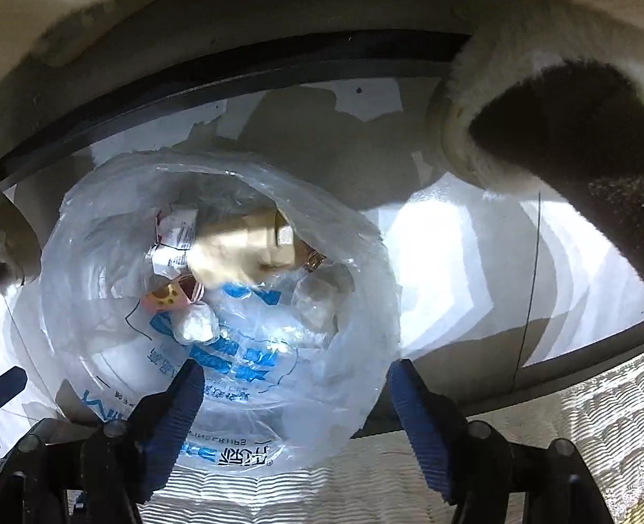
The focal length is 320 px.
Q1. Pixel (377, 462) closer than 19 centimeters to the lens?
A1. no

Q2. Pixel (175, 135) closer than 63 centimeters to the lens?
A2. yes

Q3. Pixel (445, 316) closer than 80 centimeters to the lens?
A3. yes

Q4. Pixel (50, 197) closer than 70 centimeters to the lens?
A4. yes

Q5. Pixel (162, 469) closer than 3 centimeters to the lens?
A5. no

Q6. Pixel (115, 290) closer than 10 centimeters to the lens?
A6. no

